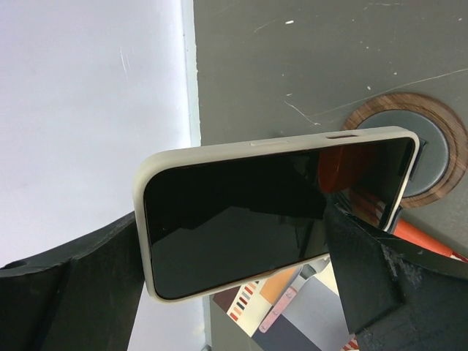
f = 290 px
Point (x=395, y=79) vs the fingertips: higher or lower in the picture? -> Higher.
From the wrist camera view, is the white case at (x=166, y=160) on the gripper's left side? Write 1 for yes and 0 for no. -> 1
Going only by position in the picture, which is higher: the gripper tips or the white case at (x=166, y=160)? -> The white case at (x=166, y=160).
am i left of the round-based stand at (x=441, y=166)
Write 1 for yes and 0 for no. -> 1
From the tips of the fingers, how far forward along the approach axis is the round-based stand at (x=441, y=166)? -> 5.8 cm forward.
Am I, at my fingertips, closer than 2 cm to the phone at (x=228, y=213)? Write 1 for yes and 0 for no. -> 0
